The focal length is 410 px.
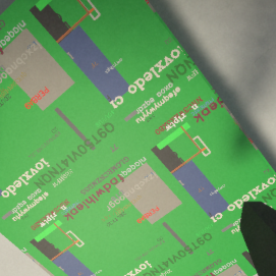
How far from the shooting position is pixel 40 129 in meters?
0.180

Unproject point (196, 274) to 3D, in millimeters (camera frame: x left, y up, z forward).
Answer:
(-31, -74, 218)

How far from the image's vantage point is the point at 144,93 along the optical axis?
0.586 ft

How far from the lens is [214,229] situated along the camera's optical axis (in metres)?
0.208

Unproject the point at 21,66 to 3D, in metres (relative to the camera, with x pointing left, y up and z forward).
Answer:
(0.049, 0.030, 0.169)

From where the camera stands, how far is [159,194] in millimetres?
198

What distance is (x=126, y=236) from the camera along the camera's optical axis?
205 millimetres

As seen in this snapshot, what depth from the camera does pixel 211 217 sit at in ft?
0.673

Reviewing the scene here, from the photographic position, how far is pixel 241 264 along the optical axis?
0.715ft

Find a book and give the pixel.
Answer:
(98, 146)

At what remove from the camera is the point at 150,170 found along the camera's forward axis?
19.2cm
